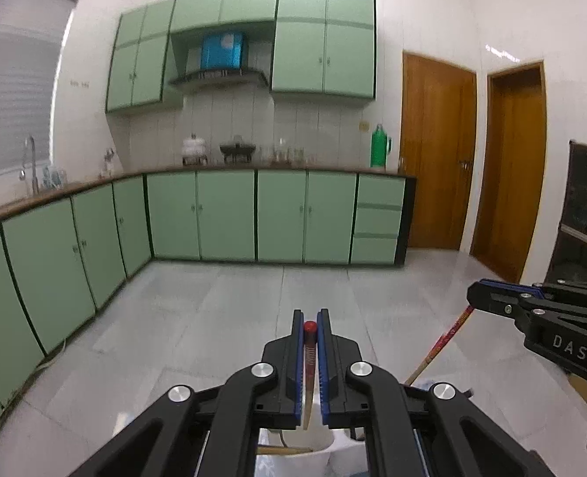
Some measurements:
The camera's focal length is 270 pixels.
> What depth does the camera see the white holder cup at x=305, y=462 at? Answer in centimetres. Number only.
21.0
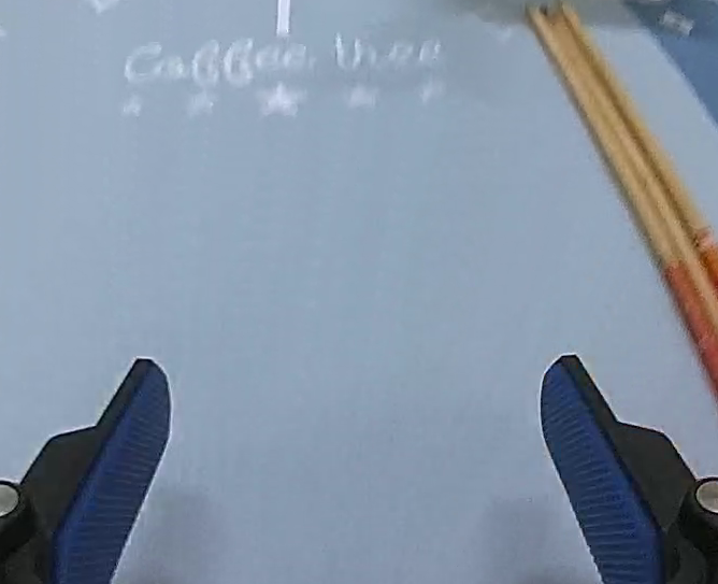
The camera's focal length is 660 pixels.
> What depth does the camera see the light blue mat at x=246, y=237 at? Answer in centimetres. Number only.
19.4
